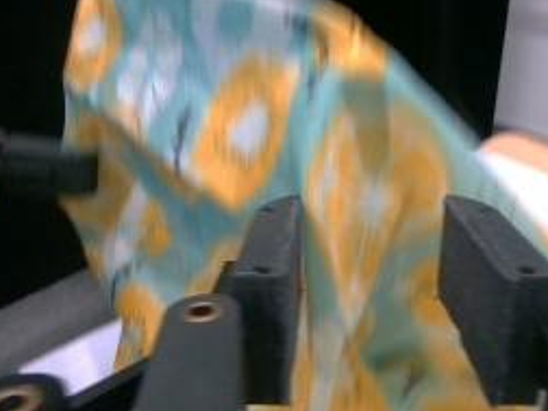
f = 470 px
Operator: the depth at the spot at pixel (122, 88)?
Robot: 21.7 centimetres
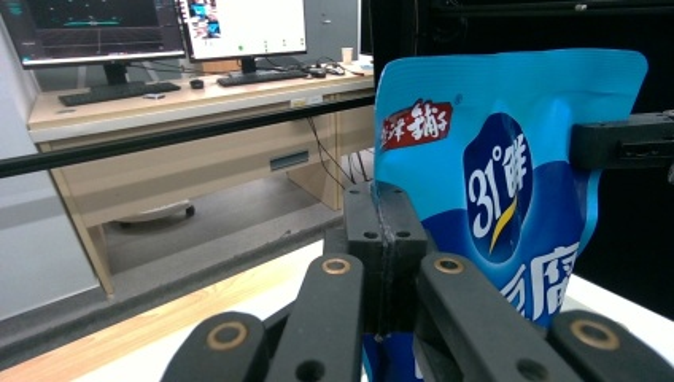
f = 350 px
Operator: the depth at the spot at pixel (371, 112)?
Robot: 187.8 centimetres
